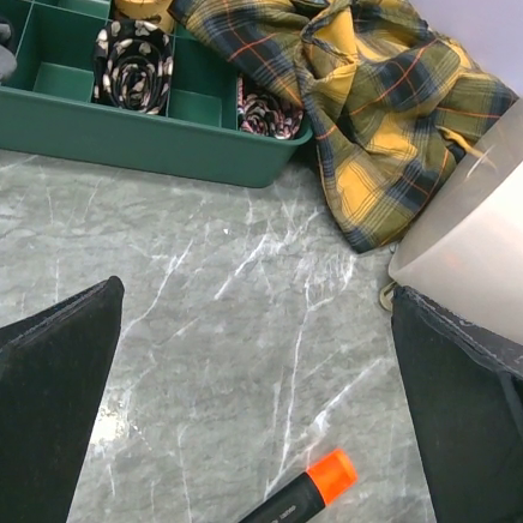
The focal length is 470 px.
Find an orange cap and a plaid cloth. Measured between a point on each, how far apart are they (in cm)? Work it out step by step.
Orange cap: at (332, 474), depth ≈ 34.2 cm
Plaid cloth: at (319, 24), depth ≈ 40.2 cm
Difference in the image plane ≈ 35.7 cm
Depth difference = 40.2 − 34.2 = 6.0 cm
Total distance = √(difference in the image plane² + depth difference²) = √(35.7² + 6.0²) = 36.2 cm
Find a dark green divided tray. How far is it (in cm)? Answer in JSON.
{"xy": [42, 114], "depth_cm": 34.9}
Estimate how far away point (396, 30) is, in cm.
54.2
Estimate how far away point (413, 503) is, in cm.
36.5
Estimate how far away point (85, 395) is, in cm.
12.1
